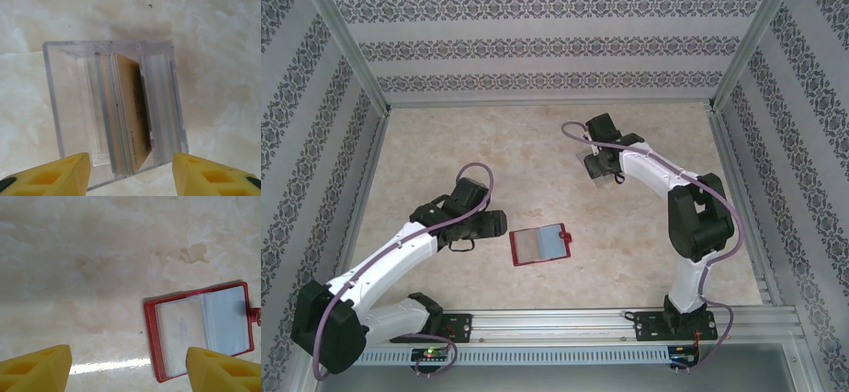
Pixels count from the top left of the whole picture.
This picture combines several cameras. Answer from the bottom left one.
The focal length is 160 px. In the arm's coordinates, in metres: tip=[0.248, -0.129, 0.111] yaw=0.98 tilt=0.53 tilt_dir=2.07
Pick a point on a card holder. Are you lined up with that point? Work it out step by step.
Card holder: at (202, 330)
Going straight down, the gripper lands at: (106, 324)
Error right in the picture ≈ 0.125 m
Error up in the picture ≈ -0.012 m
Picture right, in the arm's axes = (cos(yaw), sin(yaw)) = (cos(0.98), sin(0.98)) = (0.557, 0.830)
Picture up, in the arm's axes = (-sin(yaw), cos(yaw)) = (-0.830, 0.557)
Move = error right × picture right + error up × picture up = 0.125 × (0.557, 0.830) + (-0.012) × (-0.830, 0.557) = (0.080, 0.097) m
New position = tip + move = (0.248, -0.129) + (0.080, 0.097) = (0.328, -0.032) m
Length of the move = √(0.080² + 0.097²) = 0.126 m
Lined up (within 0.02 m)? 0.126 ≥ 0.02, so no
